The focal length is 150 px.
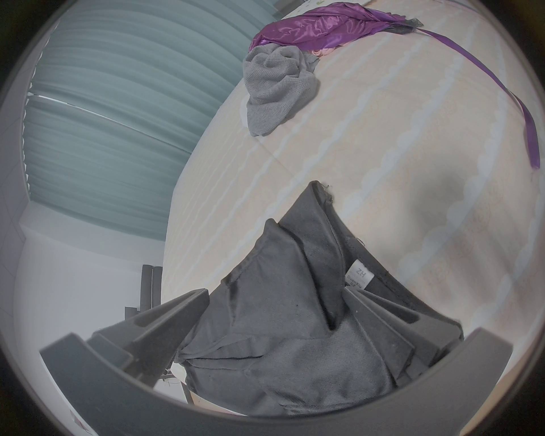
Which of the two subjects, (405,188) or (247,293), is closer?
(405,188)

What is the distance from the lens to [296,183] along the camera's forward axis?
7.50 inches

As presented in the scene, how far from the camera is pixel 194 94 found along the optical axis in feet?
3.00

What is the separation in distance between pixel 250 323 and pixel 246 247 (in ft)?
0.37

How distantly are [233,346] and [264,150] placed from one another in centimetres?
35.0

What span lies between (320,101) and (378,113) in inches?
4.20

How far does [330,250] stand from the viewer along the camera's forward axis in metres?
0.13

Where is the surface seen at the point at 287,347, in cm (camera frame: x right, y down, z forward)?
(1.8, 14.2, 12.9)

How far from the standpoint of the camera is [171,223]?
841 millimetres

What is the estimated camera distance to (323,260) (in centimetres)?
13.2

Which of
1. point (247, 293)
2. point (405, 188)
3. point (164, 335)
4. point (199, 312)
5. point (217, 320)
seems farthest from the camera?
point (217, 320)

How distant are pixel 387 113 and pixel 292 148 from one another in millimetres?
138

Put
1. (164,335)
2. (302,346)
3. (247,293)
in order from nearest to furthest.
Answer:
1. (164,335)
2. (302,346)
3. (247,293)

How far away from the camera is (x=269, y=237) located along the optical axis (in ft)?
0.59

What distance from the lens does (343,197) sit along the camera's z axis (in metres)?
0.14

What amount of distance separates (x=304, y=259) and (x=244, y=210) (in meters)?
0.15

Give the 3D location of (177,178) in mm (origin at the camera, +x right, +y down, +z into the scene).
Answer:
(-1041, -432, 1430)

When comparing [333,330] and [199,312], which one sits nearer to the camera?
[199,312]

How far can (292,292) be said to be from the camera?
0.14 metres

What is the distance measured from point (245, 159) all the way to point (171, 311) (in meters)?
0.31

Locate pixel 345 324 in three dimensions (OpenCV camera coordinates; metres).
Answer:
(0.065, 0.094, 0.103)

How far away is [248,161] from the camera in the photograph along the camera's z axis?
0.30m
